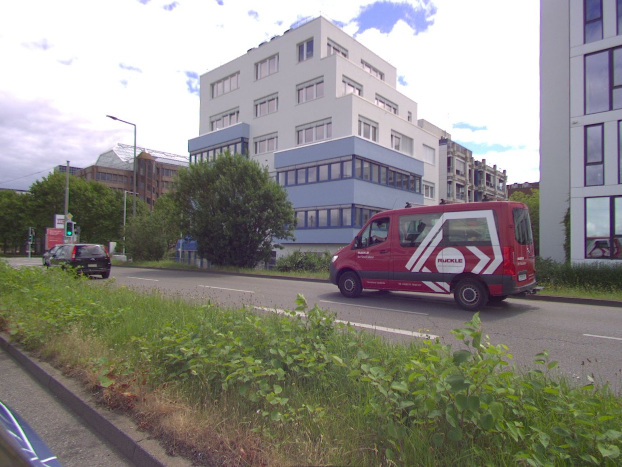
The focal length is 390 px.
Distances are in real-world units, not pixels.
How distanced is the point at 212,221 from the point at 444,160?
4519cm

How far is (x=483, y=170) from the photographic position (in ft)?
216

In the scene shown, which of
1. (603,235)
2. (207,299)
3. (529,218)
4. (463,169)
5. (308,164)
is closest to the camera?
(529,218)

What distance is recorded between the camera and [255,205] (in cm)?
1832

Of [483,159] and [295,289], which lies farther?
[483,159]

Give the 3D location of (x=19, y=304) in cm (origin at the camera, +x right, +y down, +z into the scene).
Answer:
(-518, 123, 710)

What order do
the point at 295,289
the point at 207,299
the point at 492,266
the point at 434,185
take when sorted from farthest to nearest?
the point at 434,185, the point at 295,289, the point at 207,299, the point at 492,266

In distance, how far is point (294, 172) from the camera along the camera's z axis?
33535mm

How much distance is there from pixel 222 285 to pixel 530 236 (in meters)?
10.2

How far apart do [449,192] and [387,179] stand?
26.3 m

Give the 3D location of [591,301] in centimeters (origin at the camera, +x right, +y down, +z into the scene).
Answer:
(651, 153, 877)

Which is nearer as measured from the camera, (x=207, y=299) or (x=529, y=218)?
(x=529, y=218)

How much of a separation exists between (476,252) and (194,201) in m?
17.7

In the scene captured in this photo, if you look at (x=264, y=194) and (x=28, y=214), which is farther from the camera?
(x=28, y=214)

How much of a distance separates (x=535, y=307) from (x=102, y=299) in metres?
8.67

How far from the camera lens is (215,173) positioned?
20.6 m

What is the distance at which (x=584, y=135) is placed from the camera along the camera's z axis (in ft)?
61.8

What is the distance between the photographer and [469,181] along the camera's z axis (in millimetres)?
59737

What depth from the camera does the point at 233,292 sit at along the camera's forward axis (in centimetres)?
1186

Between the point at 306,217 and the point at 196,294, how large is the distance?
21.5 metres

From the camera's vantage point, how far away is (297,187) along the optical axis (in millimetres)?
33125

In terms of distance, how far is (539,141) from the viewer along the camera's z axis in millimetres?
25381

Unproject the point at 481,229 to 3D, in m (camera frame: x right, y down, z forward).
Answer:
(3.55, -0.09, 7.93)
